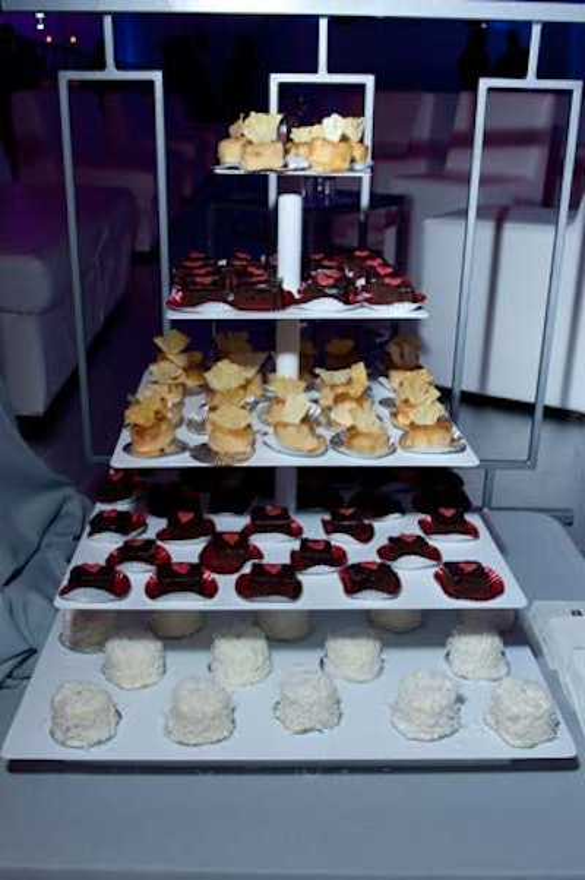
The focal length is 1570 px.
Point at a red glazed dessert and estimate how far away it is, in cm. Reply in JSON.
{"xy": [180, 580], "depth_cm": 122.3}
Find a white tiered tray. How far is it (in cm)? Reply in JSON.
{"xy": [315, 584], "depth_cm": 124.8}
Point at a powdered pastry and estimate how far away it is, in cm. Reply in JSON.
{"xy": [522, 712], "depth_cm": 119.8}
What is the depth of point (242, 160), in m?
1.32
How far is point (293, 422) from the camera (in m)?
1.27
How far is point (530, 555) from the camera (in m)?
1.57
